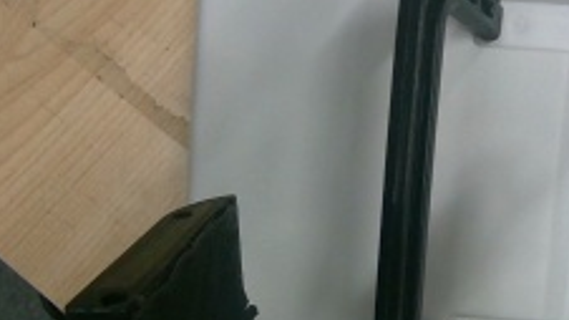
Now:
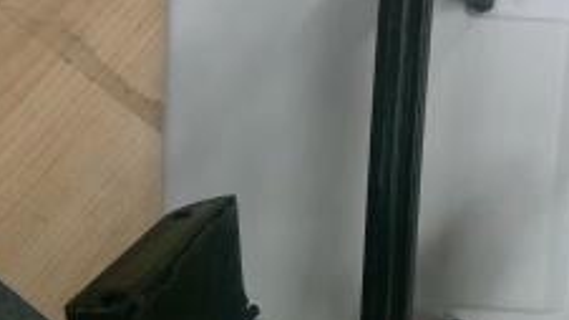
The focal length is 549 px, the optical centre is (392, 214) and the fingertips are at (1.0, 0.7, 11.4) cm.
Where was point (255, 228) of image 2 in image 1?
[273, 238]
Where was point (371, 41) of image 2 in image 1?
[388, 67]
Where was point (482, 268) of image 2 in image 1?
[485, 278]
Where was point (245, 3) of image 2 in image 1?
[269, 28]
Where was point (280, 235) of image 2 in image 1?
[296, 244]
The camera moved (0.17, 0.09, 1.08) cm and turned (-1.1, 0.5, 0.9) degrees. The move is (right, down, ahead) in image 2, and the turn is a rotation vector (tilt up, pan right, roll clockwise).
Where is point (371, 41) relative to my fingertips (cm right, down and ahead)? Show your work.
Match in image 1: (388, 67)
Lens distortion: small
Corrected for the turn = (388, 67) rotated by (1.1, -0.5, -0.9) degrees = (381, 56)
Shift in y = 56 - 41 = 15 px
Pixels from centre = 56 - 214 = -158 px
Depth = (focal length · move down - pixels from centre · move ahead) / shift = (549 · 0.09 - (-158) · 1.08) / 15 = (49.41 - (-170.64)) / 15 = 220.05 / 15 = 14.7 cm
Right of the camera = (x - centre x) · depth / focal length = (371 - 392) · 14.7 / 549 = -0.6 cm
Down from the camera = (y - centre y) · depth / focal length = (41 - 214) · 14.7 / 549 = -4.6 cm
Offset = (right, down, depth) - fingertips = (-0.6, -4.6, 14.7) - (1.0, 0.7, 11.4) = (-1.6, -5.3, 3.3) cm
Between the fingers? no
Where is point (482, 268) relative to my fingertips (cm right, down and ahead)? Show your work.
Match in image 1: (485, 278)
Lens distortion: small
Corrected for the turn = (485, 278) rotated by (1.1, -0.5, -0.9) degrees = (481, 266)
Shift in y = 266 - 268 = -2 px, too small to triangulate
Estimated depth ≈ 15.7 cm
Right of the camera = (x - centre x) · depth / focal length = (482 - 392) · 15.7 / 549 = 2.6 cm
Down from the camera = (y - centre y) · depth / focal length = (268 - 214) · 15.7 / 549 = 1.5 cm
Offset = (right, down, depth) - fingertips = (2.6, 1.5, 15.7) - (1.0, 0.7, 11.4) = (1.6, 0.8, 4.3) cm
Between the fingers? no
